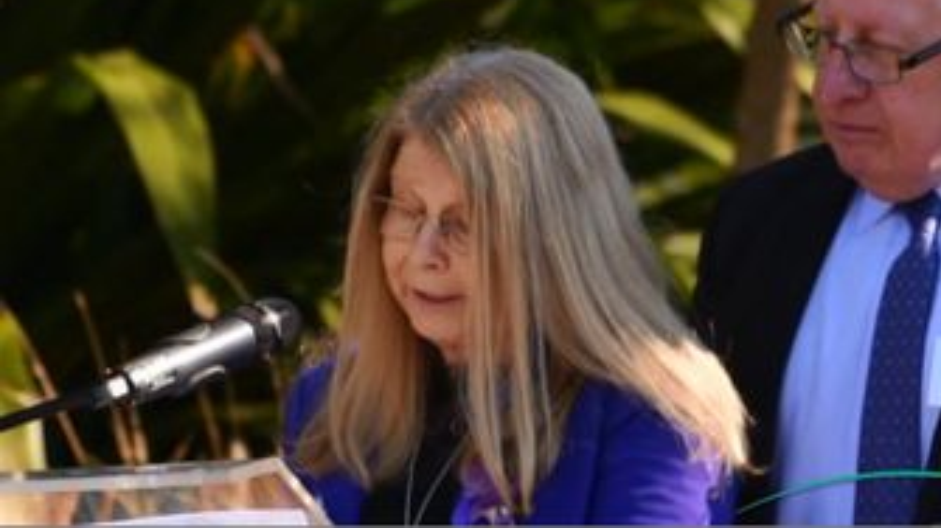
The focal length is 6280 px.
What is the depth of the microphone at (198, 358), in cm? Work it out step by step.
Opposite edges: (93, 402), (300, 311)
Actual span parallel to the image plane ≈ 21.5 cm
Apparent span = √((300 − 93)² + (402 − 311)²) = 226 px
Depth = focal length × actual span / apparent span = 6280 × 21.5 / 226 = 597.4 cm
